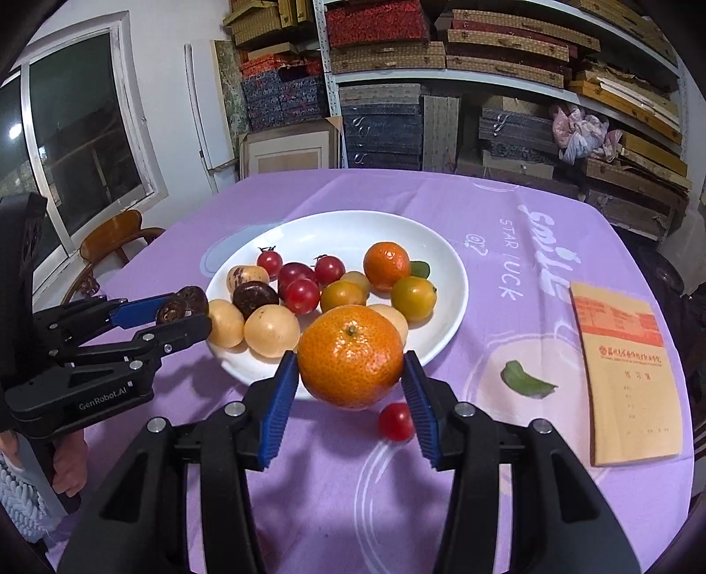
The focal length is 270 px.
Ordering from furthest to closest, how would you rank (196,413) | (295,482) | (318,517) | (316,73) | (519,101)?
(316,73) → (519,101) → (196,413) → (295,482) → (318,517)

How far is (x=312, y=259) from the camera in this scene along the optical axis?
1.071 ft

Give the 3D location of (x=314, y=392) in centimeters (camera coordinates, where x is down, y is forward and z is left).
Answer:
(4.3, 10.8, 1.5)

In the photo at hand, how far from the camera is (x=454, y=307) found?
0.693 feet

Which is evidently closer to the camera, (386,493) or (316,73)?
(386,493)

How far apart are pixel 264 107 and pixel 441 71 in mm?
1024

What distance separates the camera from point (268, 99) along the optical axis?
4.109 feet

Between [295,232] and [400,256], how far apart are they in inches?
6.35

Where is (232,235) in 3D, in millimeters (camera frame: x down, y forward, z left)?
(-96, 435, 203)

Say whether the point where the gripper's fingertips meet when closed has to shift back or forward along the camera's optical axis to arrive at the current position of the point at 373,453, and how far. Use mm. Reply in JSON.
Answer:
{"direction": "forward", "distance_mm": 32}

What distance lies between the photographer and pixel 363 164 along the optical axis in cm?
130.4

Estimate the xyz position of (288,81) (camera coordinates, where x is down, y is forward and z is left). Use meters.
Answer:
(-1.202, 1.191, 0.349)

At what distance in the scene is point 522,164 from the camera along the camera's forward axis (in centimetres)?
93.1

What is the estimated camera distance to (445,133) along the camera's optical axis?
3.440 feet

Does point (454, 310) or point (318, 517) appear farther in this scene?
point (454, 310)

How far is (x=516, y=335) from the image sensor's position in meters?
0.21

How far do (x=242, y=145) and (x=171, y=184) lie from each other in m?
0.48

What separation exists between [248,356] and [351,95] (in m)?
1.33

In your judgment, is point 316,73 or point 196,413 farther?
point 316,73

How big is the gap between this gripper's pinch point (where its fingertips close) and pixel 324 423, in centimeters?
8.3

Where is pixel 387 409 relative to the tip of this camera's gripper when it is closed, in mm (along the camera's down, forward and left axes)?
(41, 34, -24)

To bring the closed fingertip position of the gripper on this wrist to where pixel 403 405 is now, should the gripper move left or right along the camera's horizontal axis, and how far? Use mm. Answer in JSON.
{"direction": "right", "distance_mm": 35}

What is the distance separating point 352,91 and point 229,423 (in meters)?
1.42

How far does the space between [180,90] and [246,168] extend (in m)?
0.66

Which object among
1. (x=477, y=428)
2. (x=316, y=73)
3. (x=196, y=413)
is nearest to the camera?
(x=477, y=428)

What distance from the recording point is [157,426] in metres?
0.06

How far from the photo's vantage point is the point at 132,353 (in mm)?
101
